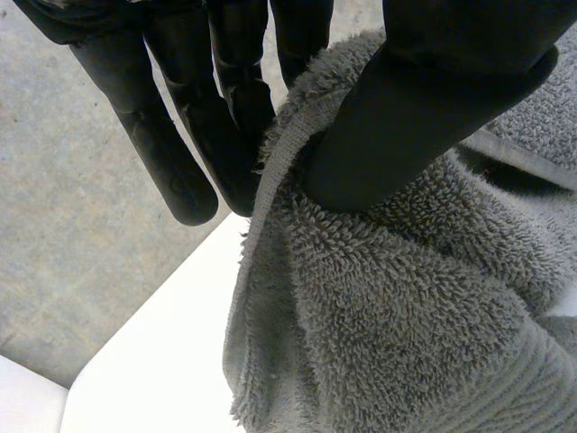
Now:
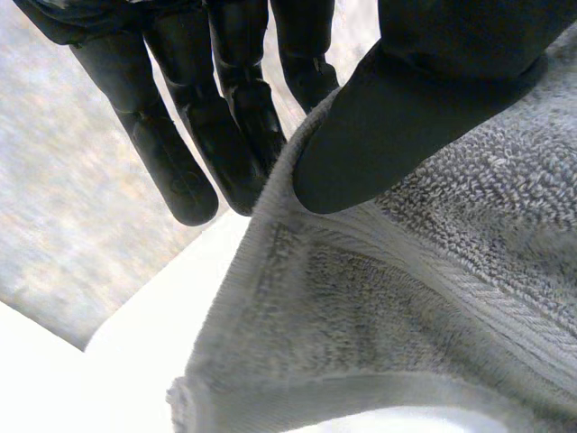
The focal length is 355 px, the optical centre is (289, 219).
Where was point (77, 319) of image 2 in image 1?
[63, 360]
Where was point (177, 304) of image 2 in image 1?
[142, 341]
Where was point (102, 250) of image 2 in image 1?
[80, 295]
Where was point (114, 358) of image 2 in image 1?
[88, 395]
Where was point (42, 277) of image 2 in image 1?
[28, 324]
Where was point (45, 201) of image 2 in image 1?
[24, 257]
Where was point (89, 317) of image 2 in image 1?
[74, 356]
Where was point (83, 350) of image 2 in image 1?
[69, 389]
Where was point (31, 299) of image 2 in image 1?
[18, 346]
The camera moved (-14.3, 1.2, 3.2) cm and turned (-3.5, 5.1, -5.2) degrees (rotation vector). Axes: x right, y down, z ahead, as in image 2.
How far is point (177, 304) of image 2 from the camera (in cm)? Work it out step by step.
Same point in image 1: (142, 341)
Lens distortion: small
Corrected for the turn = (142, 341) rotated by (3.5, -5.1, 5.2) degrees = (97, 306)
Shift in x = 97 - 177 = -80 px
Pixels from centre = 97 - 289 = -192 px
Depth = (focal length × move right - pixels from centre × move ahead) / shift = (355 × (-14.3) - (-192) × 3.2) / (-80) = (-5076.5 - (-614.4)) / (-80) = -4462.1 / (-80) = 55.8 cm
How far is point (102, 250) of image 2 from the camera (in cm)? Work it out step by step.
Same point in image 1: (80, 295)
Lens distortion: small
Corrected for the turn = (80, 295) rotated by (3.5, -5.1, 5.2) degrees = (32, 255)
Shift in x = 32 - 102 = -70 px
Pixels from centre = 32 - 289 = -257 px
Depth = (focal length × move right - pixels from centre × move ahead) / shift = (355 × (-14.3) - (-257) × 3.2) / (-70) = (-5076.5 - (-822.4)) / (-70) = -4254.1 / (-70) = 60.8 cm
